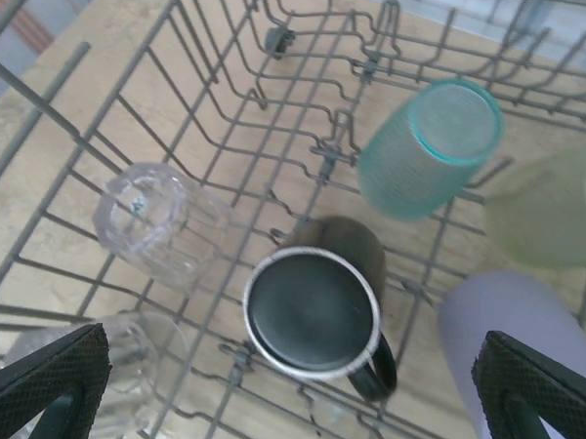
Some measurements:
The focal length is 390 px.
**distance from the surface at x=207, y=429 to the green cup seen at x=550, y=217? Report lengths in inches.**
Approximately 11.6 inches.

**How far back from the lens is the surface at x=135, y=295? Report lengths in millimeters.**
Looks like 354 millimeters.

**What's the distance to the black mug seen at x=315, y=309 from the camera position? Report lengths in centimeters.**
22.5 centimeters, roughly.

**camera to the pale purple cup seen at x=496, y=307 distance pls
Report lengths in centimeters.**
It's 22.0 centimeters away.

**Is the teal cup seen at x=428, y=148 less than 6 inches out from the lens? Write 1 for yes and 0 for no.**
0

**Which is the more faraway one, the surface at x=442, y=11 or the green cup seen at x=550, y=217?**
The farther one is the surface at x=442, y=11.

